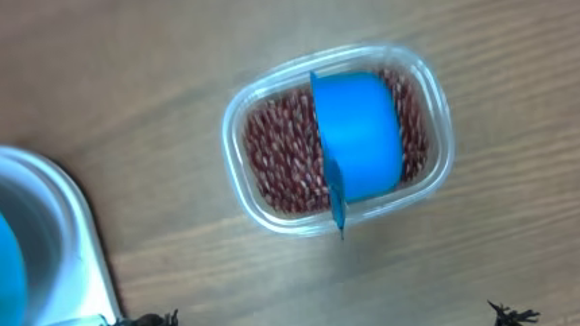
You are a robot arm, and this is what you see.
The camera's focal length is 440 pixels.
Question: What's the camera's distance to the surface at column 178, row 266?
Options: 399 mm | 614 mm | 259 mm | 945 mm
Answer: 399 mm

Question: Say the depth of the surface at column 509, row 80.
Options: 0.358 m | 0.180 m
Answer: 0.358 m

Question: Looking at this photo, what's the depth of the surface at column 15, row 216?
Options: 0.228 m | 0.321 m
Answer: 0.321 m

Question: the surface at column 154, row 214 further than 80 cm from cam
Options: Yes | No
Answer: No

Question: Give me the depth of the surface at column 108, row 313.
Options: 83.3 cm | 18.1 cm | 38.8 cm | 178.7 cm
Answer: 38.8 cm

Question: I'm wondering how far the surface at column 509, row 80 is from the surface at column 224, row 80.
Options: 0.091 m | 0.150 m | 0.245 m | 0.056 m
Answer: 0.245 m

